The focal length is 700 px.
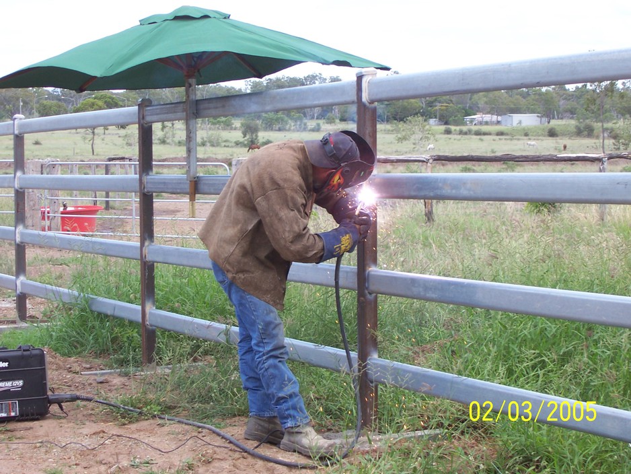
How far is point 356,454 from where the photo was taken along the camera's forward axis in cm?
324

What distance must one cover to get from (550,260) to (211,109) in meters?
2.68

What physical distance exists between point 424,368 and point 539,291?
0.78 meters

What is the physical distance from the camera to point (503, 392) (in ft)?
10.1

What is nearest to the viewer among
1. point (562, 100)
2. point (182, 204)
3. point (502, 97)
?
point (182, 204)

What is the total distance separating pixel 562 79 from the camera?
291cm

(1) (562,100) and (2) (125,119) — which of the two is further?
(1) (562,100)

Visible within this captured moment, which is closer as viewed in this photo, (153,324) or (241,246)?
(241,246)

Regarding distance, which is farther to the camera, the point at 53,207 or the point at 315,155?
the point at 53,207

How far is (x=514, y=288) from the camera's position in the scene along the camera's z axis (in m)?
3.06

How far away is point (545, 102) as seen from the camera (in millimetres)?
56000

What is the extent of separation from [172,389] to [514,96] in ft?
223

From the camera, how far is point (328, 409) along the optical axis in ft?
13.1

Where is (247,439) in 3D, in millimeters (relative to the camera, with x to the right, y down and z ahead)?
(-364, 1088, 3793)

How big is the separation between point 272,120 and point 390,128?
23956mm

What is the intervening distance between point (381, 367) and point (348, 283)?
0.48 metres

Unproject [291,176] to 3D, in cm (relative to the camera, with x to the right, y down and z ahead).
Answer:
(-11, -29, 335)

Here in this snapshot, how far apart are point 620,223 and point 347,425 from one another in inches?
208

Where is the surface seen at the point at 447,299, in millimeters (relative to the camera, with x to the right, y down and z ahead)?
(618, 294, 3293)

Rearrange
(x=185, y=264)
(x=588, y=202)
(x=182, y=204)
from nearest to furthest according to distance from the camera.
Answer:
1. (x=588, y=202)
2. (x=185, y=264)
3. (x=182, y=204)

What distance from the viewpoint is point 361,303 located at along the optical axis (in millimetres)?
3652

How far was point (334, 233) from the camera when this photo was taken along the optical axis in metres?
3.38

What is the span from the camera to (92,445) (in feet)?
12.3
